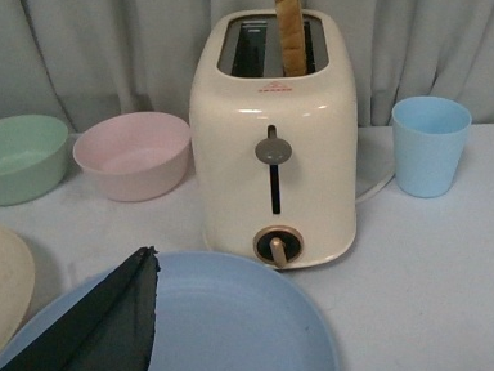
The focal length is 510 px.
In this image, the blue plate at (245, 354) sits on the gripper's left.
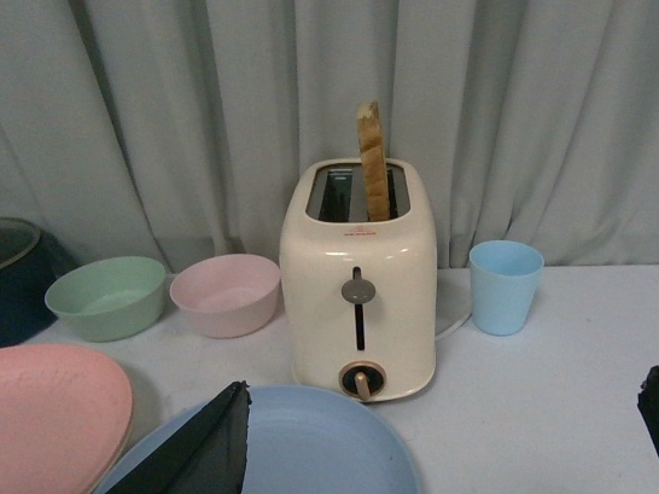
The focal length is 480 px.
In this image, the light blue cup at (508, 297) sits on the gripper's right.
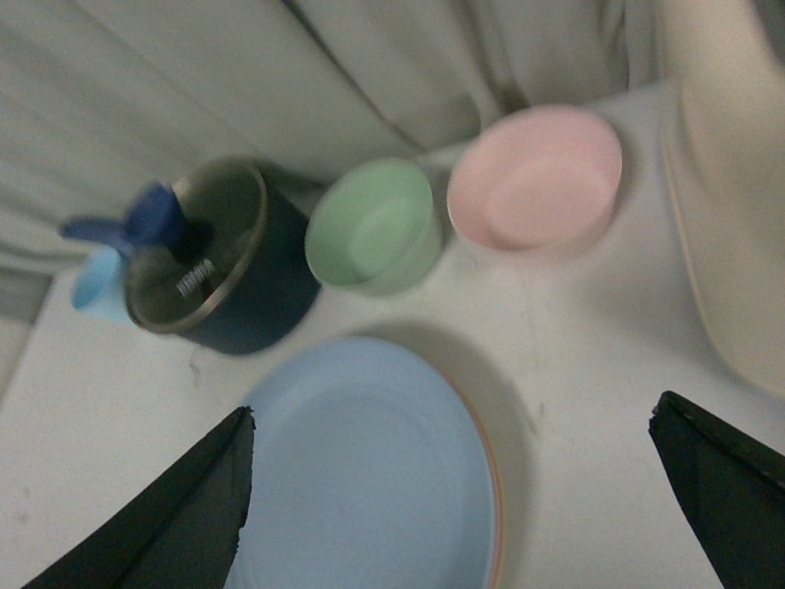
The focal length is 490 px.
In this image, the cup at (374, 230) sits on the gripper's left.
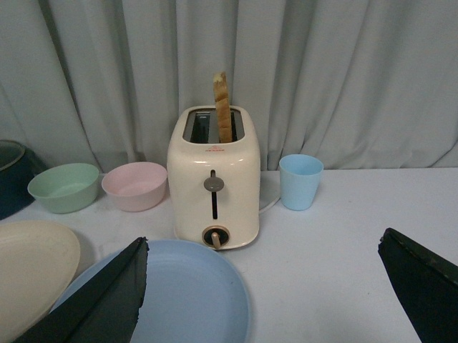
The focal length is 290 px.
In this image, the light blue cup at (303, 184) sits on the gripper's right.
